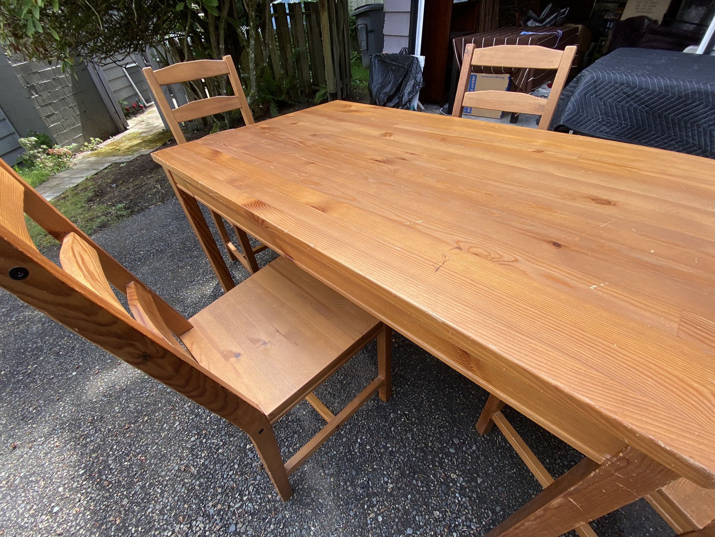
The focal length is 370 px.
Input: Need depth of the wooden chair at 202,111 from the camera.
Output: about 1297 mm
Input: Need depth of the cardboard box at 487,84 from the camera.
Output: about 2201 mm
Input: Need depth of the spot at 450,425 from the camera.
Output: about 1085 mm
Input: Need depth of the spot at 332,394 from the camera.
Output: about 1174 mm
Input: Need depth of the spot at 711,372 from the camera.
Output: about 589 mm
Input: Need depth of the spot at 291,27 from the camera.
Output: about 2734 mm
